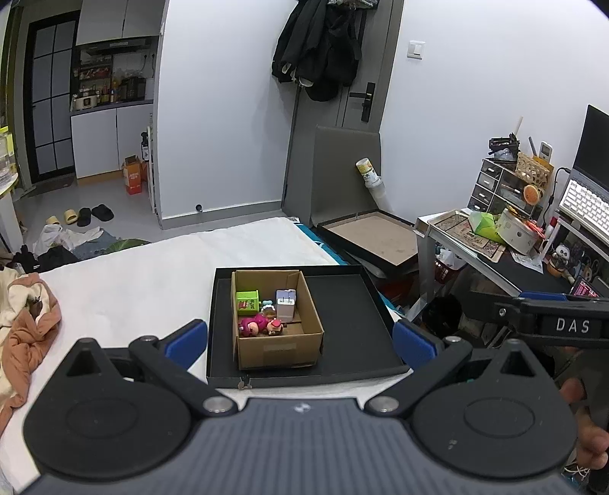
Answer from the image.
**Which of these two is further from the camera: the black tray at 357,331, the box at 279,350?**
The black tray, I'd say.

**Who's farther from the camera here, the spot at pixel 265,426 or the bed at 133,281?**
My answer is the bed at 133,281.

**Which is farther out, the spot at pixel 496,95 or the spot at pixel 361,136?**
The spot at pixel 361,136 is deeper.

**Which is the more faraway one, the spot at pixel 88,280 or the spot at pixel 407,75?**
Probably the spot at pixel 407,75.

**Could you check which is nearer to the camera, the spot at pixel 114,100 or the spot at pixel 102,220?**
Looks like the spot at pixel 102,220.

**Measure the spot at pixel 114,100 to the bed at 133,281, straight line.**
Around 259.5 cm.

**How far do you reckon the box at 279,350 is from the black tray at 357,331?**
It's about 22.9 cm.

